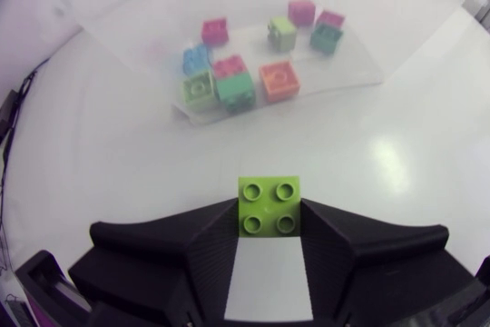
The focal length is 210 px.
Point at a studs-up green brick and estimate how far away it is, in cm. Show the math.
Pixel: (269, 207)
Endpoints: (269, 177), (269, 236)
Apparent size = 236 - 177 = 59 px
Physical size ≈ 3.1 cm
Depth = focal length × physical size / apparent size = 210 × 3.1 / 59 = 11.0 cm
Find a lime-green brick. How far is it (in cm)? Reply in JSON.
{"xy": [200, 98], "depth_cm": 15.1}
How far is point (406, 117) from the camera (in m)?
0.197
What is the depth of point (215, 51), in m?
0.104
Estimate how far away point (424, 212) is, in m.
0.164
